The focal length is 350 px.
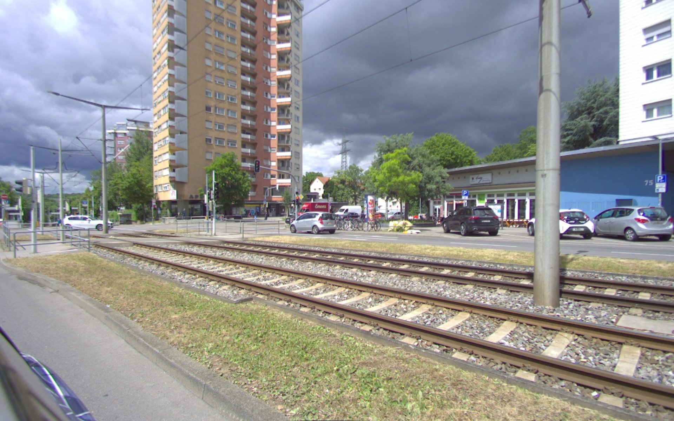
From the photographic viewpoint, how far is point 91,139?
2612 centimetres

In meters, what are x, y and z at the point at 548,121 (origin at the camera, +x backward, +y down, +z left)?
(-5.51, -1.34, -3.41)

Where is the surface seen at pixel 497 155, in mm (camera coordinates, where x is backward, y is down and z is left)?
(-69822, -10451, -33015)

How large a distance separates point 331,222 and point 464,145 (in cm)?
4058

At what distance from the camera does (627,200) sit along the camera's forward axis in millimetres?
23464

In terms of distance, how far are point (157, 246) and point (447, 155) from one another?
47796mm

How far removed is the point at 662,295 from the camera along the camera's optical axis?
20.9 feet

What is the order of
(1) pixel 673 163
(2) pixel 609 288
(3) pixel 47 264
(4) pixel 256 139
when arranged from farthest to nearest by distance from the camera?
1. (4) pixel 256 139
2. (1) pixel 673 163
3. (3) pixel 47 264
4. (2) pixel 609 288

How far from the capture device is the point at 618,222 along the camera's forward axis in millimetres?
16988

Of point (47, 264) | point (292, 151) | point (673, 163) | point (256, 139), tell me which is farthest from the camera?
point (292, 151)

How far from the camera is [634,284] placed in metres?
6.74

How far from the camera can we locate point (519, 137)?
71252mm

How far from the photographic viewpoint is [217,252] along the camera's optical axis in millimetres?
13989

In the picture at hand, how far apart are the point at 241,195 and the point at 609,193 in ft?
152

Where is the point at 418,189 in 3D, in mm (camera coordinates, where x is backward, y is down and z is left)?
(-25259, -1389, -6226)

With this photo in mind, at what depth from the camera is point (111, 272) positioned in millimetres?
8528

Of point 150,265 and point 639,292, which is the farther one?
point 150,265

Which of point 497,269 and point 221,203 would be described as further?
point 221,203

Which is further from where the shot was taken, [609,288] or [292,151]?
[292,151]

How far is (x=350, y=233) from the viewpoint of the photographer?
82.9ft

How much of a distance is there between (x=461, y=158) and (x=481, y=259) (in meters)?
49.9

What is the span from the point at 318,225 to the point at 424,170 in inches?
607

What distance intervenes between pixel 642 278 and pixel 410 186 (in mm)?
17472
